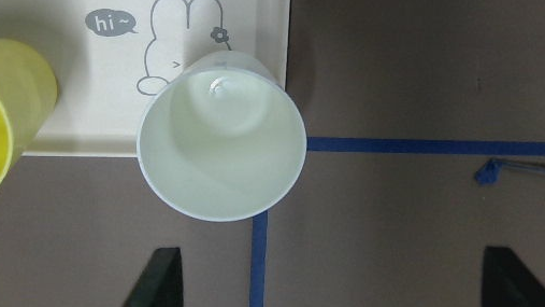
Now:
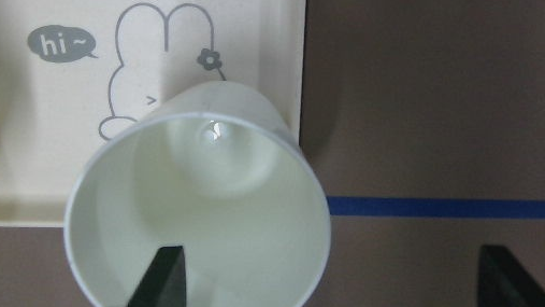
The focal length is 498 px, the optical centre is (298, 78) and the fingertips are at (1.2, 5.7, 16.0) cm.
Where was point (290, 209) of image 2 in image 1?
[280, 139]
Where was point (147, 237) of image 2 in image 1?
[183, 160]
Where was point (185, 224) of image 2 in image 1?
[206, 153]
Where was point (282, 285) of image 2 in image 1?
[272, 185]
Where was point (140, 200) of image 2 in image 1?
[175, 135]
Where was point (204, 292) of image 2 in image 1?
[220, 192]
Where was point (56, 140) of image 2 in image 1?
[105, 94]
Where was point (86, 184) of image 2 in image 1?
[145, 125]
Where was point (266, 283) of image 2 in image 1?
[261, 185]
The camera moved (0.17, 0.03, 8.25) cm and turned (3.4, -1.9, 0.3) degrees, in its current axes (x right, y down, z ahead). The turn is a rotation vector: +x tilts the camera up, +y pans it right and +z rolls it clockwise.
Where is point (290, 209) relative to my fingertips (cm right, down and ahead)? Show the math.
Match in image 1: (280, 139)
Lens distortion: small
Without the rotation = (280, 139) rotated by (-3.4, 1.9, -0.3) degrees = (297, 169)
Disparity in y = 169 − 209 = -40 px
Pixels from centre = 169 − 78 = 91 px
Depth = (focal length × move down − pixels from centre × move ahead) ÷ disparity = (498 × 0.03 − 91 × 8.25) ÷ (-40) = (14.94 − 750.75) ÷ (-40) = -735.81 ÷ (-40) = 18.4 cm
Right of the camera = (x − centre x) × depth ÷ focal length = (290 − 298) × 18.4 ÷ 498 = -0.3 cm
Down from the camera = (y − centre y) × depth ÷ focal length = (209 − 78) × 18.4 ÷ 498 = 4.8 cm
Offset = (right, down, depth) − fingertips = (-0.3, 4.8, 18.4) − (1.2, 5.7, 16.0) = (-1.5, -0.9, 2.4) cm
If I closed now, would that point be between the fingertips? no
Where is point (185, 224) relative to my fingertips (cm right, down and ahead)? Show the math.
Match in image 1: (206, 153)
Lens distortion: small
Without the rotation = (206, 153) rotated by (-3.4, 1.9, -0.3) degrees = (223, 183)
Disparity in y = 183 − 224 = -41 px
Pixels from centre = 183 − 78 = 105 px
Depth = (focal length × move down − pixels from centre × move ahead) ÷ disparity = (498 × 0.03 − 105 × 8.25) ÷ (-41) = (14.94 − 866.25) ÷ (-41) = -851.31 ÷ (-41) = 20.8 cm
Right of the camera = (x − centre x) × depth ÷ focal length = (185 − 298) × 20.8 ÷ 498 = -4.7 cm
Down from the camera = (y − centre y) × depth ÷ focal length = (224 − 78) × 20.8 ÷ 498 = 6.1 cm
Offset = (right, down, depth) − fingertips = (-4.7, 6.1, 20.8) − (1.2, 5.7, 16.0) = (-5.9, 0.4, 4.8) cm
If I closed now, would that point be between the fingertips? no
